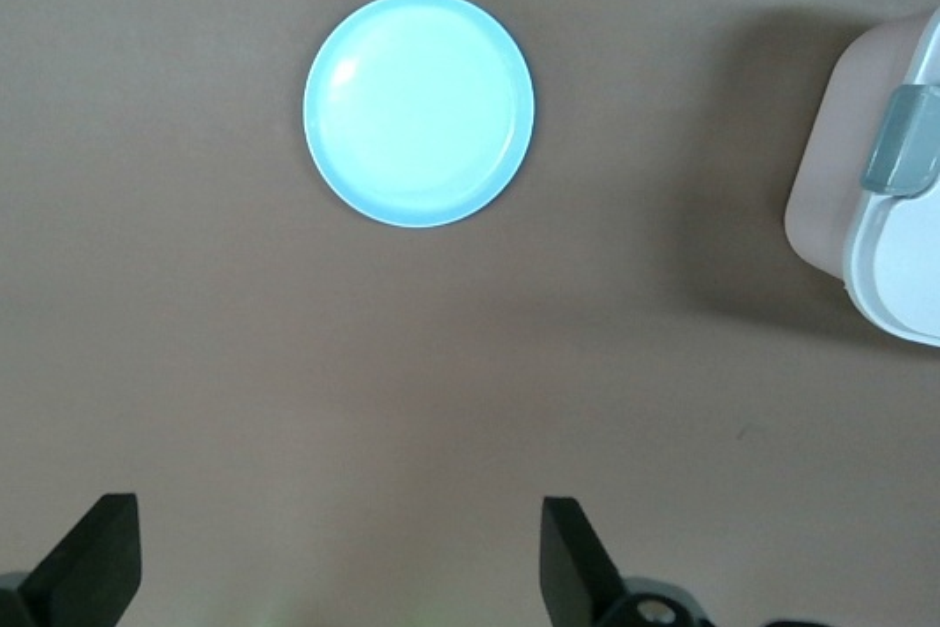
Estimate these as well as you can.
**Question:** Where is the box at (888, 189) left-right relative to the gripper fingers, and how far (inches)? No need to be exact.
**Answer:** 13 in right

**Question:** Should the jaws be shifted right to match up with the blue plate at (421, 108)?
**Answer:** yes

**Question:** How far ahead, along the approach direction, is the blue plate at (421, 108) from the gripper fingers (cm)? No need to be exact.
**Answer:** 41 cm

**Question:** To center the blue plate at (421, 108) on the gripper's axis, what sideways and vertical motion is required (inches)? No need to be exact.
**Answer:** 2 in right and 7 in up

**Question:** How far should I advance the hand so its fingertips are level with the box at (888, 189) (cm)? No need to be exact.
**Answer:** 26 cm

